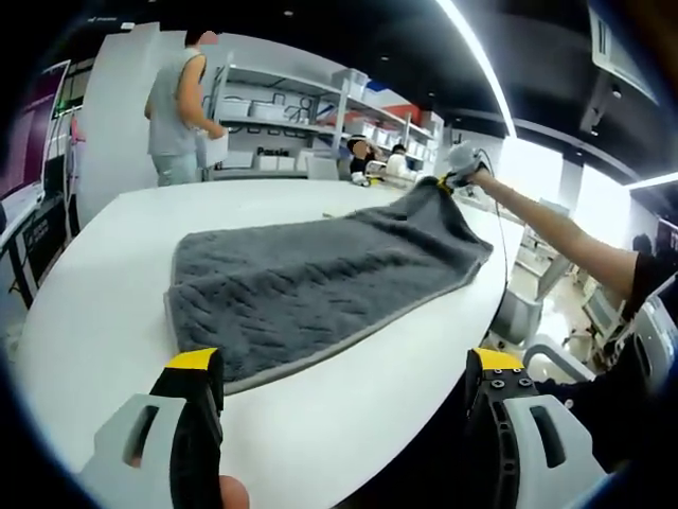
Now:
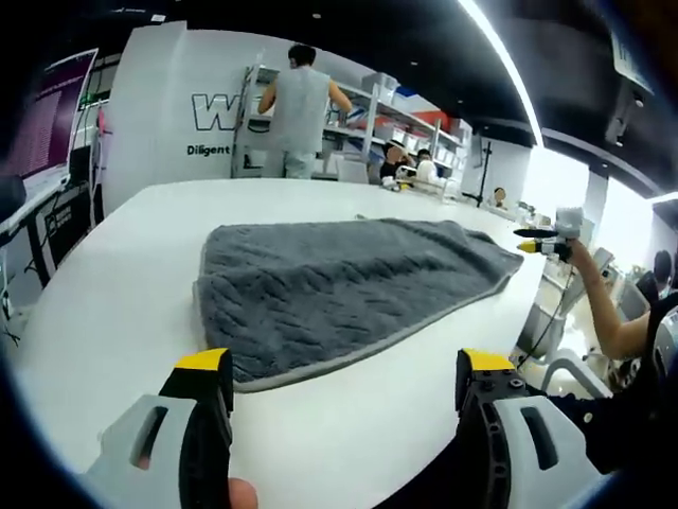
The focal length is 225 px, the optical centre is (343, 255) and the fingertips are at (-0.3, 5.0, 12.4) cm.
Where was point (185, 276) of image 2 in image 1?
[158, 287]
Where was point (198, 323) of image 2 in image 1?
[171, 333]
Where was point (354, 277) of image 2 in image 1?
[317, 278]
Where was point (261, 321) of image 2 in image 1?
[229, 327]
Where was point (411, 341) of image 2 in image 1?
[374, 339]
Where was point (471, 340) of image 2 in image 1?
[439, 334]
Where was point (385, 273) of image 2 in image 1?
[348, 272]
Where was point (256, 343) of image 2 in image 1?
[225, 348]
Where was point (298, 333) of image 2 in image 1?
[263, 337]
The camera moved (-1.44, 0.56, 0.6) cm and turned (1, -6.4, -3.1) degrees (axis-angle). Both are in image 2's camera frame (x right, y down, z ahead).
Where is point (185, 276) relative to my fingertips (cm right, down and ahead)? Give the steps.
Same point in image 1: (158, 287)
Lens distortion: too large to triangulate
Depth by eye ≈ 21.3 cm
Right of the camera ≈ -18.2 cm
Down from the camera ≈ 2.4 cm
From the fingertips = (right, down, depth) - fingertips = (-18.2, 2.4, 21.3) - (-0.3, 5.0, 12.4) = (-17.9, -2.6, 8.9) cm
If I closed now, would that point be between the fingertips? no
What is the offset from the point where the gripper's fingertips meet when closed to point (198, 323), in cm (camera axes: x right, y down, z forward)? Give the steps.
Same point in image 1: (171, 333)
Lens distortion: too large to triangulate
Depth by eye ≈ 14.9 cm
Right of the camera ≈ -11.7 cm
Down from the camera ≈ 5.6 cm
From the fingertips = (right, down, depth) - fingertips = (-11.7, 5.6, 14.9) - (-0.3, 5.0, 12.4) = (-11.4, 0.6, 2.5) cm
If I closed now, would that point be between the fingertips? no
